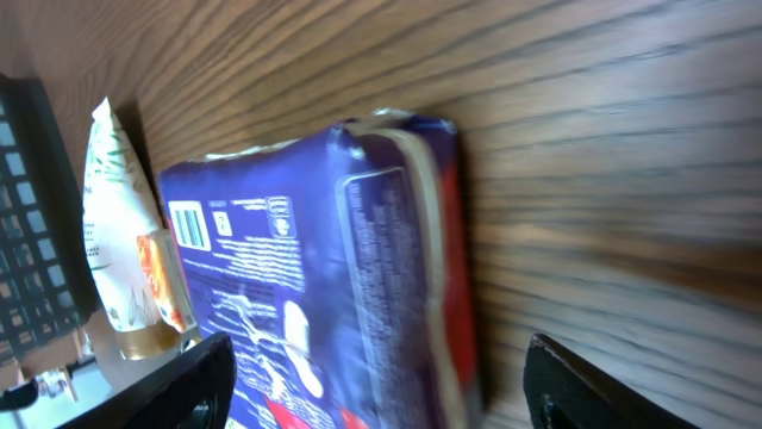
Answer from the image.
> Would the horizontal pixel coordinate of the centre be larger than that of the barcode?
yes
> Would it be incorrect to say the barcode sits farther from the lens than the Pantene bottle at (117, 197)?
yes
